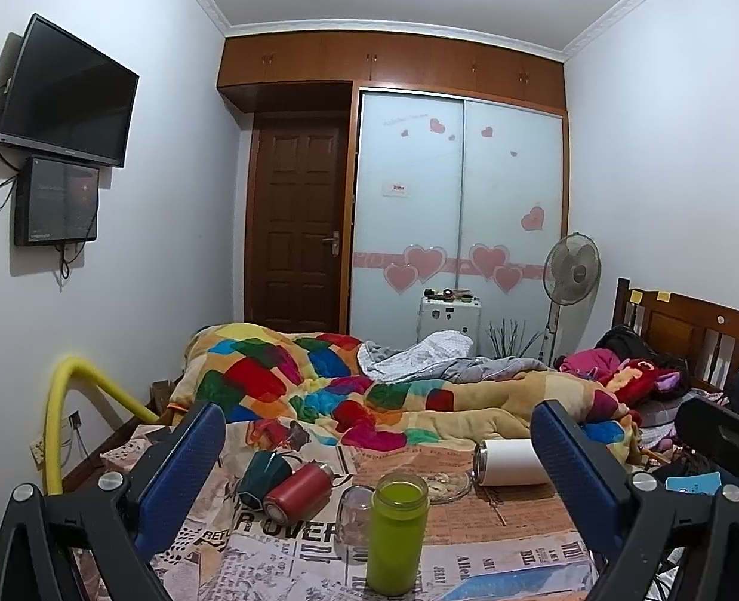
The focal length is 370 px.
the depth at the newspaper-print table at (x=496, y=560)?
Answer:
Approx. 0.39 meters
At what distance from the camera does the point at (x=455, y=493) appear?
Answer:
Approx. 0.55 meters
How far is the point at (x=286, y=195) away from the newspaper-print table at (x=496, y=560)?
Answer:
Approx. 2.95 meters
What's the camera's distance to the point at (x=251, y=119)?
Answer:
Approx. 2.81 meters
